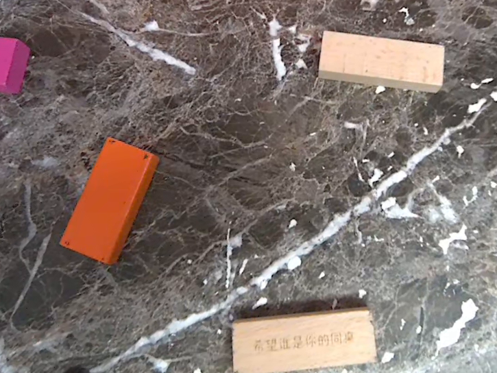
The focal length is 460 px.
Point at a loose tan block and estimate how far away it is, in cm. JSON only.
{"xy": [303, 343], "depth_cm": 24.1}
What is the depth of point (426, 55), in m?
0.281
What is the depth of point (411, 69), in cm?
27.8
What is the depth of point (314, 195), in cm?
27.4
